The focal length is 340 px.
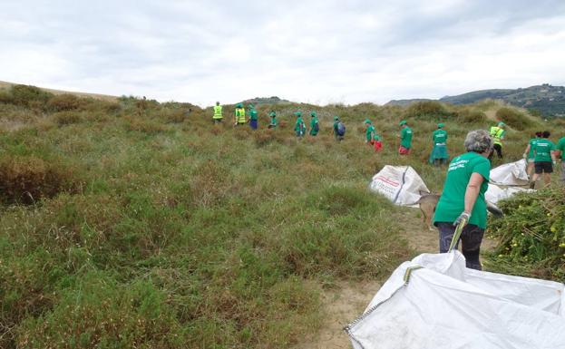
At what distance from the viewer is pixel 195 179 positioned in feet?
17.4

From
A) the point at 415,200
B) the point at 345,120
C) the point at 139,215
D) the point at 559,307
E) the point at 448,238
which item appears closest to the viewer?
the point at 559,307

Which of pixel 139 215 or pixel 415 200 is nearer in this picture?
pixel 139 215

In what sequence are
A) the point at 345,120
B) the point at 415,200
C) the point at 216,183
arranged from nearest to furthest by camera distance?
the point at 216,183
the point at 415,200
the point at 345,120

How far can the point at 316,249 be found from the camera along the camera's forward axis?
3.68 m

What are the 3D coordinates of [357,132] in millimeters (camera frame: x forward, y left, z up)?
(15453, -3467, 1921)

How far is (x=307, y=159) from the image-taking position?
880 centimetres

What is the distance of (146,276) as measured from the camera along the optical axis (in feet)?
9.98

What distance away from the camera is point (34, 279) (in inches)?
105

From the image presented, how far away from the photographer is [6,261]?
2859mm

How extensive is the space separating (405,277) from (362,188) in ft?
13.2

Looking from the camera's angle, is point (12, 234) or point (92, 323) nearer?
point (92, 323)

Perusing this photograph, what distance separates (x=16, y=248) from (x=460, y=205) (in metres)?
4.05

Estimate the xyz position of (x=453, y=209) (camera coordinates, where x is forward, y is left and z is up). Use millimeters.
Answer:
(2947, -1506, -311)

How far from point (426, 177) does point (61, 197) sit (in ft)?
24.6

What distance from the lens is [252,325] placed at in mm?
2668

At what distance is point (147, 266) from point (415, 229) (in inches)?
151

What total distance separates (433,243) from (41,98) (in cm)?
1635

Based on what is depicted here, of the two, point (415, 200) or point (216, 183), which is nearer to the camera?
point (216, 183)

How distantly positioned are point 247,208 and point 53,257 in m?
2.41

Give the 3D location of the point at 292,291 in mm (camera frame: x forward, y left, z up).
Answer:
(3031, -90, -1057)

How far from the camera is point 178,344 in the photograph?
2.34 metres

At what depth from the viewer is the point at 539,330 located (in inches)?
62.4
